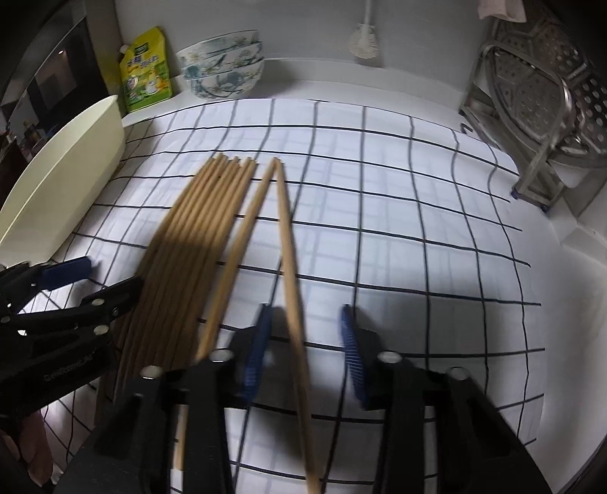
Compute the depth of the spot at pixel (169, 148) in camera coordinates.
It's roughly 213 mm from the lens.
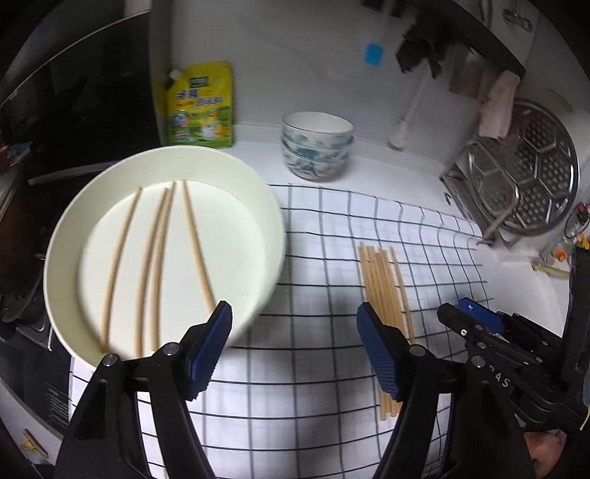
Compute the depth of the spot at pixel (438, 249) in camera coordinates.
It's roughly 358 mm from the lens.
